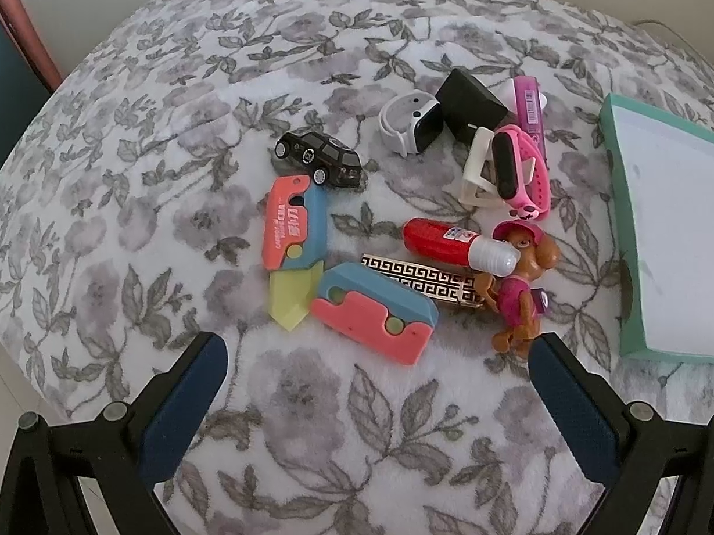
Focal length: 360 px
If I'm looking through this camera, how far away is the pink-and-blue toy knife located at (x=293, y=236)? [inches]
Answer: 9.1in
I'm curious how wide the black toy car located at (x=322, y=163) is. [inches]
Answer: 1.2in
Please tell me whether the gold patterned bar located at (x=418, y=282) or the black box located at (x=470, y=105) is farther from the camera.
Answer: the black box
In this picture, how far from the camera is the floral blanket located at (x=366, y=445)? [inches]
Answer: 7.3in
Depth estimate for the white watch located at (x=412, y=122), please. [inches]
Answer: 10.1in
Which one is more distant from the lens: the black toy car located at (x=322, y=163) or the red tube located at (x=447, y=241)?
Answer: the black toy car
